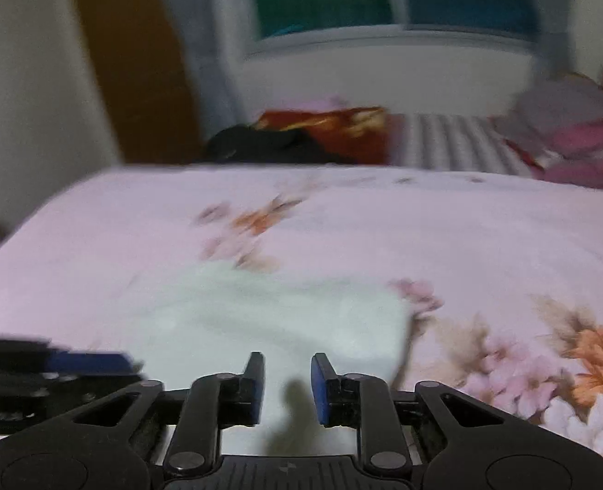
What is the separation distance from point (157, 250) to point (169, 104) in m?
1.678

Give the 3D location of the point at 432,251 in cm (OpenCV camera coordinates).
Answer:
(10.6, 0.4, 25.8)

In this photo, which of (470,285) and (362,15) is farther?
(362,15)

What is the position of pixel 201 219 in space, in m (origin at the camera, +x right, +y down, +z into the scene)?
(-0.105, -0.028, 0.347)

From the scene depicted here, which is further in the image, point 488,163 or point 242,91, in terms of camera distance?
point 242,91

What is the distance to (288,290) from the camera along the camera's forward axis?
238mm

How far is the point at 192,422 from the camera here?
6.4 centimetres

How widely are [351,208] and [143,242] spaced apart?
8.52 inches

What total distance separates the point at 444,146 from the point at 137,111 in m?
1.666

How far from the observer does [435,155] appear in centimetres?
105.2

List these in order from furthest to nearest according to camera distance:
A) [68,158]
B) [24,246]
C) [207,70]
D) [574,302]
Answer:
[68,158] → [207,70] → [24,246] → [574,302]

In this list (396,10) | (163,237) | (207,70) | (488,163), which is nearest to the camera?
(163,237)

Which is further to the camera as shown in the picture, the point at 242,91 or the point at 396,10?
the point at 242,91

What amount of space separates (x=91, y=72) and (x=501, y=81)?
2.287 meters

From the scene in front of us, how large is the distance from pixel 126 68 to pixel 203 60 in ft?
1.899

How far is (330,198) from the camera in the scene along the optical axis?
0.347m

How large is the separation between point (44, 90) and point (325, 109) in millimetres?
1653

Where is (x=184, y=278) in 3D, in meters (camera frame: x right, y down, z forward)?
(-0.099, 0.027, 0.272)

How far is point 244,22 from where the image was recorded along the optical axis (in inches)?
55.96

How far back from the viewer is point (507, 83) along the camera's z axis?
1.246 meters

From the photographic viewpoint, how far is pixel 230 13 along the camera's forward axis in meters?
1.382

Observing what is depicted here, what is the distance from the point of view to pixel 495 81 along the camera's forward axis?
49.66 inches

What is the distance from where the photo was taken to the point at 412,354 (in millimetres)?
186
